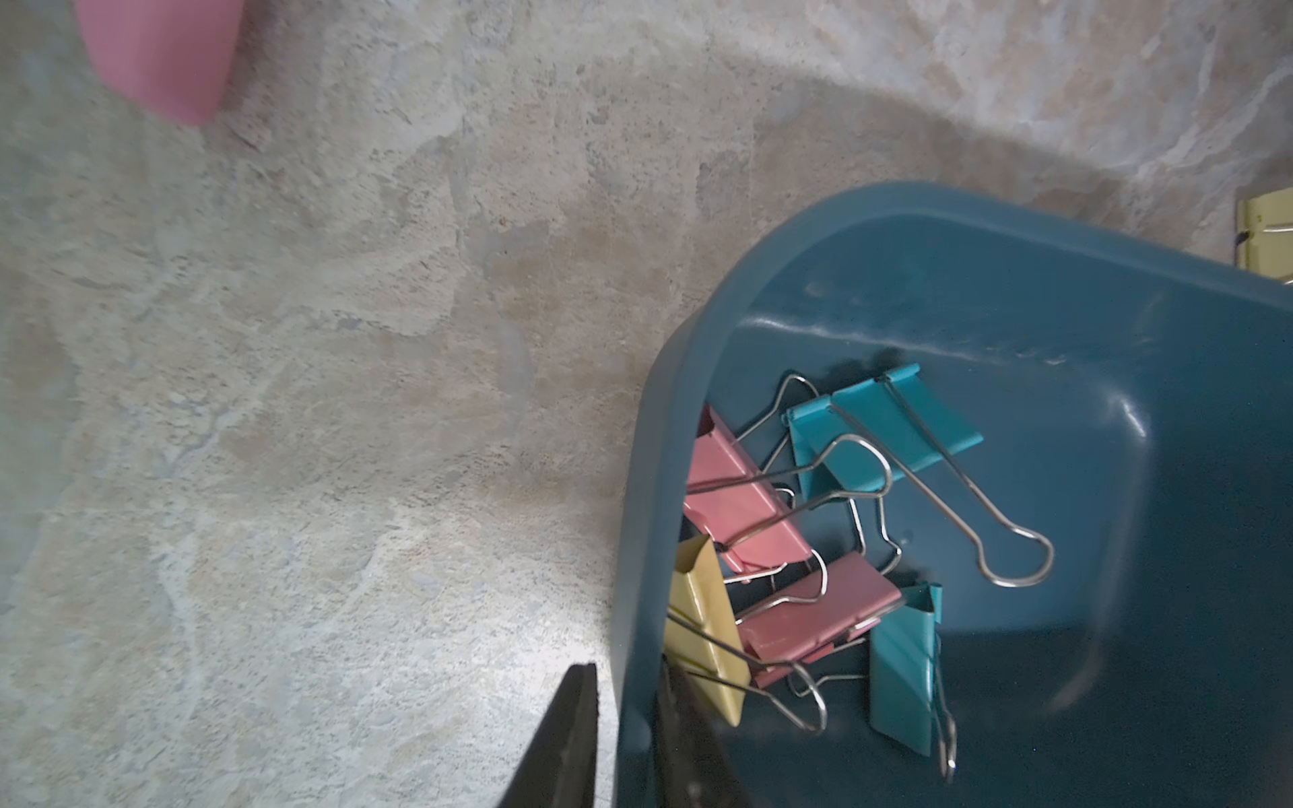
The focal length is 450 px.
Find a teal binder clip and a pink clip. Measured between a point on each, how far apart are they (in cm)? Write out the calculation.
Teal binder clip: at (909, 702), depth ≈ 15.5 cm
Pink clip: at (724, 512), depth ≈ 13.8 cm
Gap across the image ≈ 9.3 cm
Depth gap = 15.5 − 13.8 = 1.7 cm
Distance = √(gap across the image² + depth gap²) = √(9.3² + 1.7²) = 9.5 cm
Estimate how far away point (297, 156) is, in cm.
11.1
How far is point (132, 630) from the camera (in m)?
0.116
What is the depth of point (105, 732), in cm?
11.7
